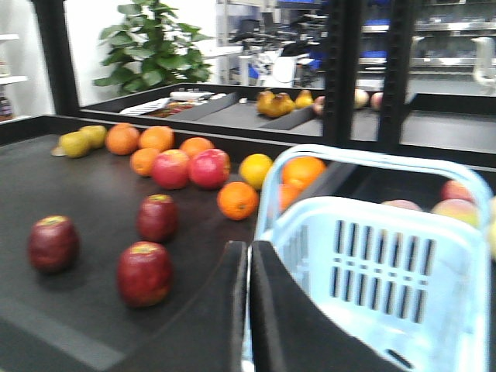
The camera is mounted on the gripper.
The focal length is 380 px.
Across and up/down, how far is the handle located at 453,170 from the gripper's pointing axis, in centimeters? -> right 15.6; down 3.0
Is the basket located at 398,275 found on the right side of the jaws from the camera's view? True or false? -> true
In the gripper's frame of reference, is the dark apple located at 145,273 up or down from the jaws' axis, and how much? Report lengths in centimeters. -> down 22.1
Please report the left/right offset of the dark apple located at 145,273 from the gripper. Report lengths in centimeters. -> left 12.4
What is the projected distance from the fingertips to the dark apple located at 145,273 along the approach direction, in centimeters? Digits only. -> 30.9
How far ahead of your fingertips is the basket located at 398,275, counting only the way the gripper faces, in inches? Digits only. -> 10.6
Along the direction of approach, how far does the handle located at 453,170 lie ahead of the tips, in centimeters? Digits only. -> 16.5
